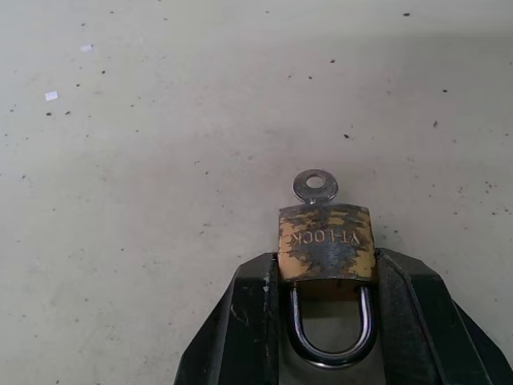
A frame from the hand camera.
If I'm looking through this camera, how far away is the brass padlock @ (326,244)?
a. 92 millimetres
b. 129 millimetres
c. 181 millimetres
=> a
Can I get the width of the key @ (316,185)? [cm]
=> 1.2 centimetres
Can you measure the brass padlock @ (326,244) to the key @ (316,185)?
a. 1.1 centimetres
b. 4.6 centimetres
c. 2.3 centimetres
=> c
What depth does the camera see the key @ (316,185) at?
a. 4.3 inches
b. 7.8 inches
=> a
